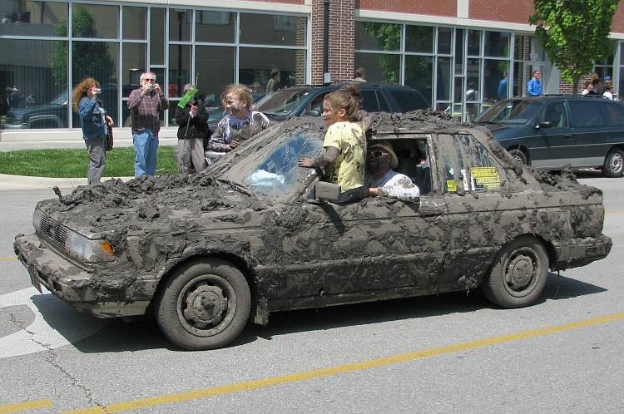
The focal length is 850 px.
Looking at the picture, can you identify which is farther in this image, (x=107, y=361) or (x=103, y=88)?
(x=103, y=88)

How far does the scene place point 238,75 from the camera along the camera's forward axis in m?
23.3

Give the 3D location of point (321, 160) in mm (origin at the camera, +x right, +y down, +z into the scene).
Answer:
(68, -330, 6113)

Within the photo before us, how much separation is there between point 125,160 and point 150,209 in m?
13.1

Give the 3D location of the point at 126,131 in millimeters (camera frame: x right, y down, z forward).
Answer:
(-4739, -1928, 21875)

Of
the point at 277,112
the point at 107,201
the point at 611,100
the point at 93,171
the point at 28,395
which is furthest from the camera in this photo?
the point at 611,100

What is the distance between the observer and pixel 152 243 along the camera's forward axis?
5.56 m

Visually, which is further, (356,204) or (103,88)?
(103,88)

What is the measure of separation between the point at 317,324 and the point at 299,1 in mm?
18472

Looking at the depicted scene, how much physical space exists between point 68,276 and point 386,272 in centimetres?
230

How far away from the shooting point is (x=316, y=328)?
6.52m

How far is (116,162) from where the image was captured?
18172 mm

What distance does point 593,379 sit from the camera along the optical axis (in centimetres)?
547

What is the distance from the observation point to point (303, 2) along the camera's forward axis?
2394cm

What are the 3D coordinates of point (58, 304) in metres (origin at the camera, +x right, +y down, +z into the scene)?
(-2.07, 0.80, 7.00)

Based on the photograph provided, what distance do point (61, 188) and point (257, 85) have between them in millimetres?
9341

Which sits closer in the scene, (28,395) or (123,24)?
(28,395)

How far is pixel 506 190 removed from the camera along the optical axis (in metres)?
6.96

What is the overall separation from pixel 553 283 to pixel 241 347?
3.53m

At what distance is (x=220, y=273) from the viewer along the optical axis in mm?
5793

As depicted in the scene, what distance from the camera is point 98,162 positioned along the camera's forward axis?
13469mm

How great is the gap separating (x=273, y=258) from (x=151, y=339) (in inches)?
42.2

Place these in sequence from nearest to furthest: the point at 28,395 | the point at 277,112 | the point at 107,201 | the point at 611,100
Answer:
the point at 28,395
the point at 107,201
the point at 277,112
the point at 611,100
